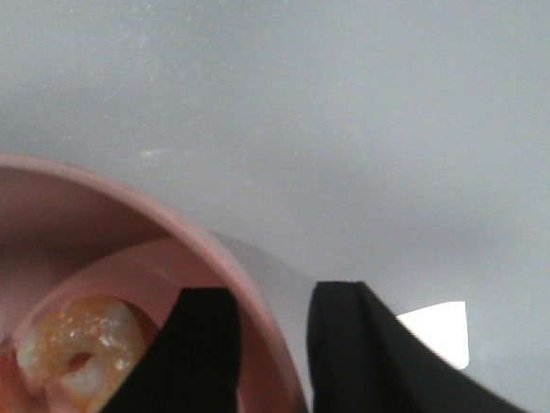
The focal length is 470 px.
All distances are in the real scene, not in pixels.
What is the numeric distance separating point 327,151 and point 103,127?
7.3cm

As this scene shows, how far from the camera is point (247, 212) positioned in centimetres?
15.0

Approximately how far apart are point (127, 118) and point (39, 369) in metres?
0.084

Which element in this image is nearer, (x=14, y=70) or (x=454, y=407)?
(x=454, y=407)

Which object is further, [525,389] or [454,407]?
[525,389]

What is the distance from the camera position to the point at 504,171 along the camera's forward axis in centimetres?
14.4

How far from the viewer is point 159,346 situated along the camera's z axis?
8.9cm

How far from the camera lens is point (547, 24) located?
13.8cm

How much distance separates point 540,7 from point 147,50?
0.118 metres

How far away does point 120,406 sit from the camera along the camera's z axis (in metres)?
0.073

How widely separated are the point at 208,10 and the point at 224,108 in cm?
3.0

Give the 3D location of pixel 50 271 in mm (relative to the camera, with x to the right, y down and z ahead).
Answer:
(-73, 21, 152)

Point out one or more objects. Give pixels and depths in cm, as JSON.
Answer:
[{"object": "bowl", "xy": [183, 258], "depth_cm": 14.9}]

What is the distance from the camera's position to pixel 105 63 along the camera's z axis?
14.8cm

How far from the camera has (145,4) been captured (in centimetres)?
14.6

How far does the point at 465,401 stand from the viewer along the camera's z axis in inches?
2.81

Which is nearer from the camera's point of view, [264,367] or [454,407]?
[454,407]

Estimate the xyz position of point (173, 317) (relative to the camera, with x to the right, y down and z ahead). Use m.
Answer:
(-0.021, 0.023, 0.097)
